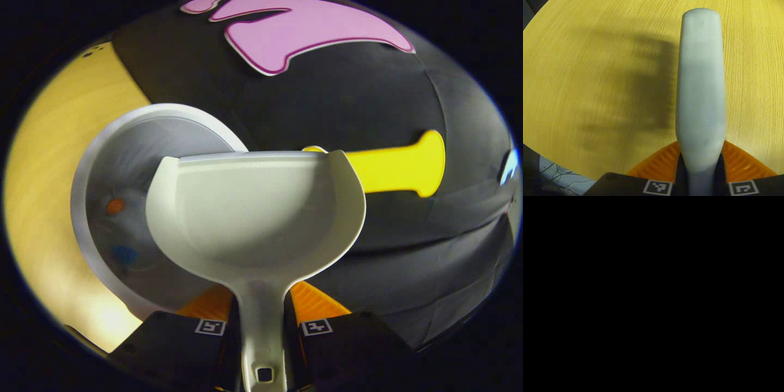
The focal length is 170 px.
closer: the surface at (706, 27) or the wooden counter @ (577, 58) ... surface at (706, 27)
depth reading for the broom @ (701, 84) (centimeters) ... 11.0
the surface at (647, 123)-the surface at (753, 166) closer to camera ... surface at (753, 166)
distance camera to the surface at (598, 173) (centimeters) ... 20.8
